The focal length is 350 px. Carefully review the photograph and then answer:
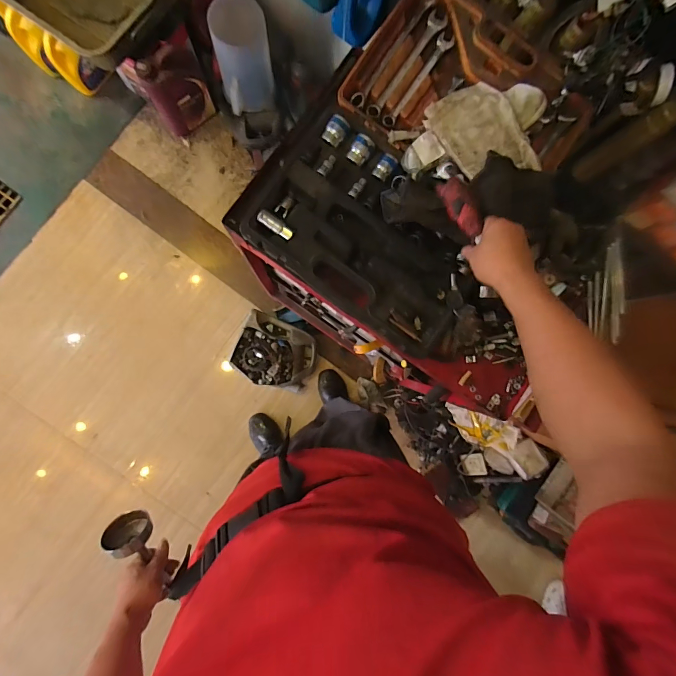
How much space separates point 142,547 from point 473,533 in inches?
53.43

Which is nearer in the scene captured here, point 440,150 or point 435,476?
point 440,150

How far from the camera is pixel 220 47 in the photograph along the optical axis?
1.15m

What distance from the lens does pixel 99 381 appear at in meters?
1.41

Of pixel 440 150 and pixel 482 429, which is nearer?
pixel 440 150

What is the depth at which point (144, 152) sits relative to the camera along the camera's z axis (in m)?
1.41

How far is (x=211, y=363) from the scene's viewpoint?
55.66 inches

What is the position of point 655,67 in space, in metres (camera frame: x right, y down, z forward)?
(0.552, -0.469, 0.616)

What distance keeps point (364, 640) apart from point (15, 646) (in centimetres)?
189.6

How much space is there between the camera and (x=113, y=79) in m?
1.40

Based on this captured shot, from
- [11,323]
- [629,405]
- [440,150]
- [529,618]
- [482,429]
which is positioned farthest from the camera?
[11,323]

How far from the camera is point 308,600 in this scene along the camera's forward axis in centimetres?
25.9

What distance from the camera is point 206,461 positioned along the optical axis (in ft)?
4.55

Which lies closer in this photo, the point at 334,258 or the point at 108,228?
the point at 334,258

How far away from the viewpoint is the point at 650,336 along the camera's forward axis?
948mm

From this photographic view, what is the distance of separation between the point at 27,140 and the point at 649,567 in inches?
81.24

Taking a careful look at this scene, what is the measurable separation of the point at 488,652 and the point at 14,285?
1872mm

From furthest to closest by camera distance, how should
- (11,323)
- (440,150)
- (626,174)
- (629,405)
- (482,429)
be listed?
1. (11,323)
2. (482,429)
3. (626,174)
4. (440,150)
5. (629,405)

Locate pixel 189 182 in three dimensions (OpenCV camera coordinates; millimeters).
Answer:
(-597, -626, 1423)

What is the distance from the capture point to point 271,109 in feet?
4.41

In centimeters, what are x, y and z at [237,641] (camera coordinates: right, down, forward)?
(-7.0, 21.2, 24.8)

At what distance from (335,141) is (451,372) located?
1.501 ft

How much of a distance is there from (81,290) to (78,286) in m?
0.02
